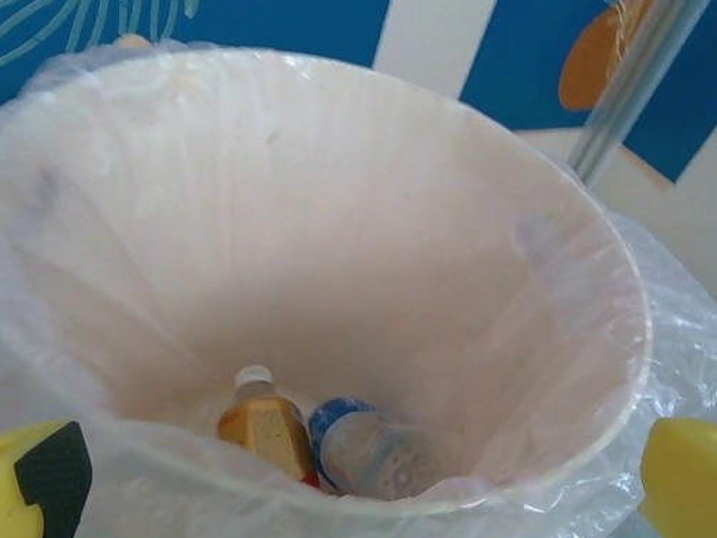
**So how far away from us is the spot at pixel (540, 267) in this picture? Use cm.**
29

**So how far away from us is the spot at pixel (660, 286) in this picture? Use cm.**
23

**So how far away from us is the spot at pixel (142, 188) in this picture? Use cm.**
29

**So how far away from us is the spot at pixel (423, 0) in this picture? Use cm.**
52

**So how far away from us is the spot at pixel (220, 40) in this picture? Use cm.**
46

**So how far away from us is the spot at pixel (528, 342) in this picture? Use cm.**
29

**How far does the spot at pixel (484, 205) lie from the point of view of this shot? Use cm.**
32

